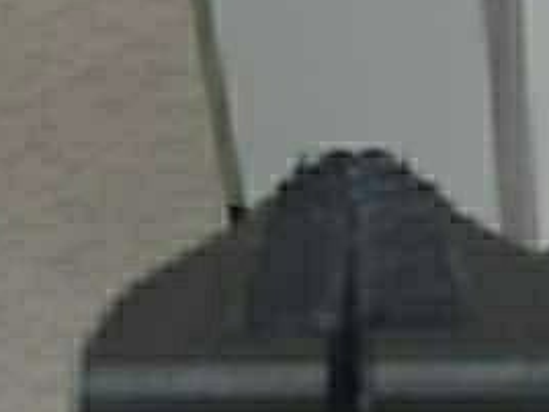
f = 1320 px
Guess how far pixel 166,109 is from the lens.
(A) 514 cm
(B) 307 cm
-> B
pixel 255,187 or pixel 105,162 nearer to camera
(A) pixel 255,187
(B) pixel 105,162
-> A
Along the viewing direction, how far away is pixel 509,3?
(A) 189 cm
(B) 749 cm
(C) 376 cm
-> A
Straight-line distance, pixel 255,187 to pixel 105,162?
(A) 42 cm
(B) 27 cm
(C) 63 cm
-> C
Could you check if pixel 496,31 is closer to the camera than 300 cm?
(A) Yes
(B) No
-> A
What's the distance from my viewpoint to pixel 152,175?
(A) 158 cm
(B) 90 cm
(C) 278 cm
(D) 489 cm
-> C
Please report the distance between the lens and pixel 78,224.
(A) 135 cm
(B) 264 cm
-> B
